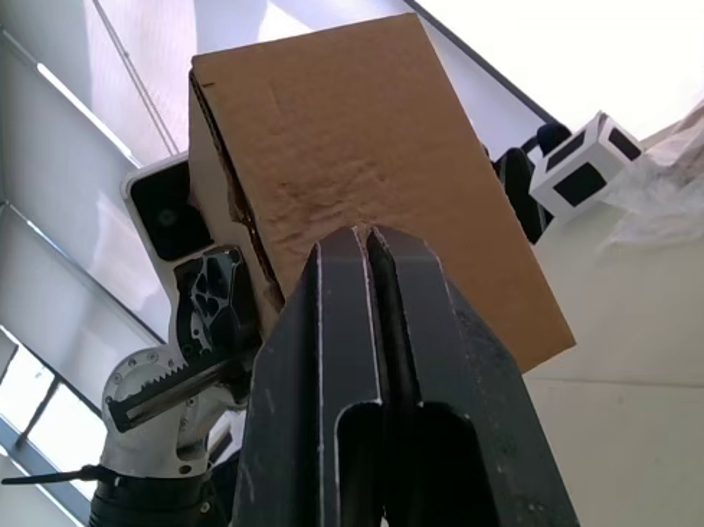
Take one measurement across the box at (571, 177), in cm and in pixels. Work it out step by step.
Real size ≈ 12.9 cm
Endpoints: (542, 207), (620, 127)
Size in pixels = √((620 - 542)² + (207 - 127)²) = 112 px
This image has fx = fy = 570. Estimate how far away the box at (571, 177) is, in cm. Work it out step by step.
Depth = focal length × real size / size in pixels = 570 × 12.9 / 112 = 65.7 cm
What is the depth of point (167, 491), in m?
0.30
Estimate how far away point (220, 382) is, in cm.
21.9
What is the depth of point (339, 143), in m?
0.13
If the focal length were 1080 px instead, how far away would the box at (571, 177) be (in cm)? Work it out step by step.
Depth = focal length × real size / size in pixels = 1080 × 12.9 / 112 = 124.4 cm
